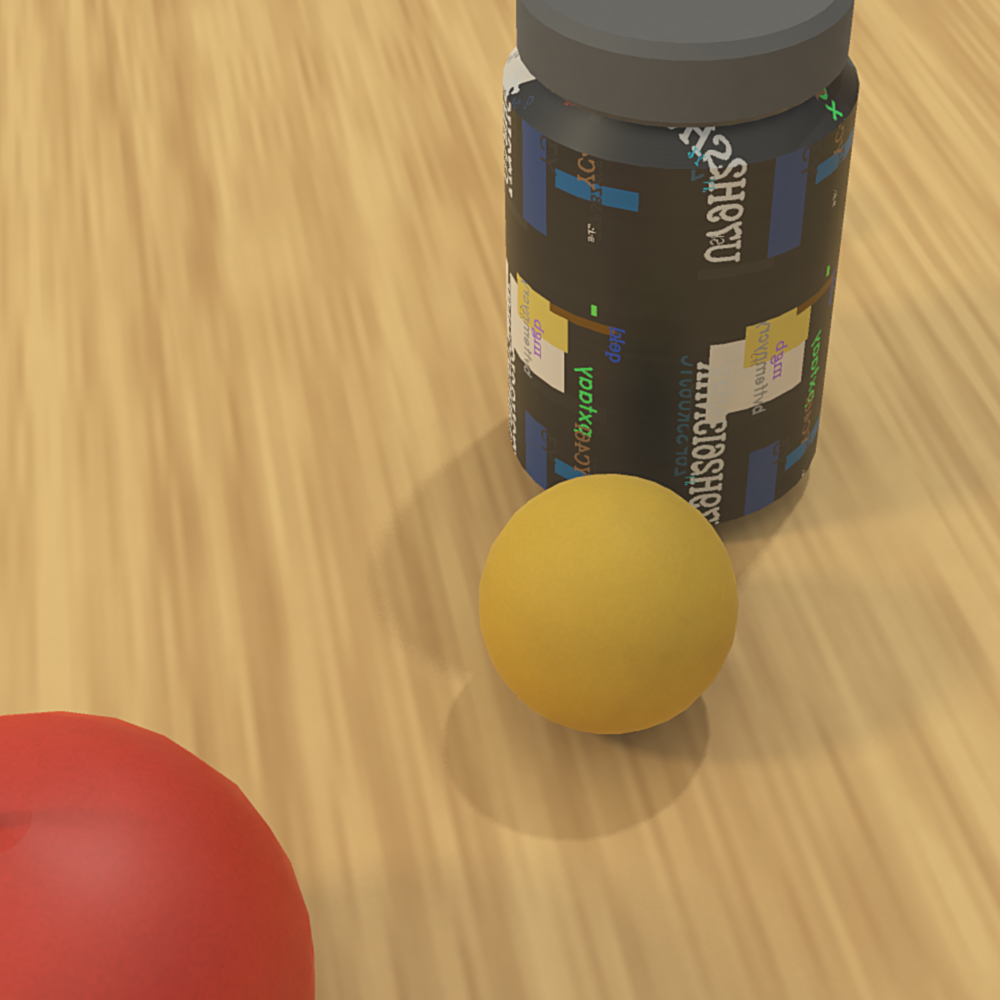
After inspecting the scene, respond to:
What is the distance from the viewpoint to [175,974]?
22.3 centimetres

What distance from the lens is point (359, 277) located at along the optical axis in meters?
0.432

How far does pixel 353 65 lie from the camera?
507 mm

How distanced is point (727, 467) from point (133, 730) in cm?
13.8

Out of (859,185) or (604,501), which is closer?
(604,501)

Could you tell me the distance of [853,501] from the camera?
370mm

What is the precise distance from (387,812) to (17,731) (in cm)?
8.6

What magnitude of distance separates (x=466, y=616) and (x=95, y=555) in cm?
7.4

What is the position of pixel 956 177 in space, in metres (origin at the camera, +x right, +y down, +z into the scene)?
(0.111, -0.078, 0.459)

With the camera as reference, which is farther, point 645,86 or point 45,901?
point 645,86

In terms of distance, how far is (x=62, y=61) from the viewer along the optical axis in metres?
0.512

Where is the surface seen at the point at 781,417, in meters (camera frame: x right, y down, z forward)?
(0.052, -0.015, 0.348)

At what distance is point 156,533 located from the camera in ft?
1.203

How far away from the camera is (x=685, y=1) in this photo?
0.306 m

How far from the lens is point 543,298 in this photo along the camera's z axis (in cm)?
33.6

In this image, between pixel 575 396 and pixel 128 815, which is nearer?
pixel 128 815

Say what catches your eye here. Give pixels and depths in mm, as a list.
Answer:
- ball (608, 604): 297 mm

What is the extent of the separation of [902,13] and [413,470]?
0.764 feet
